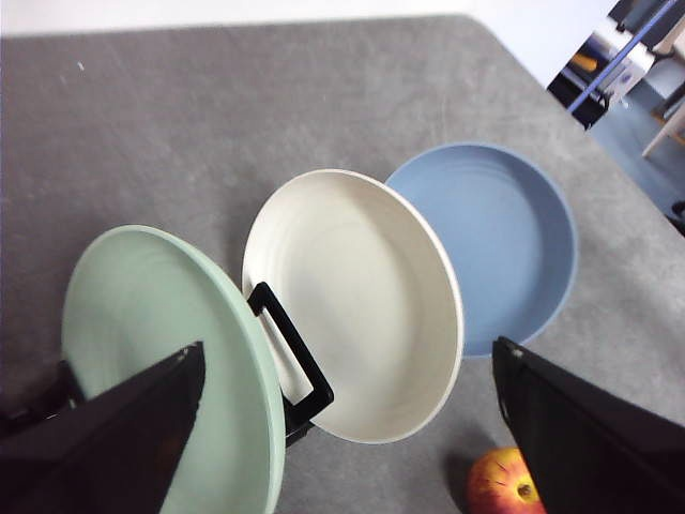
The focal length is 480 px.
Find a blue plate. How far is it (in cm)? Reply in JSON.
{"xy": [500, 218], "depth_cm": 45.0}
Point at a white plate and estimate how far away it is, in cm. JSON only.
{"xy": [358, 268], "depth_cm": 36.4}
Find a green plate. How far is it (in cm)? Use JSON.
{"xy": [146, 295], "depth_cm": 29.9}
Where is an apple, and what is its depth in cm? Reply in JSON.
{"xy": [500, 487], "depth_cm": 38.7}
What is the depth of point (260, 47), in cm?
65.9
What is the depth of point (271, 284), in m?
0.404
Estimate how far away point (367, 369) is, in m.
0.367
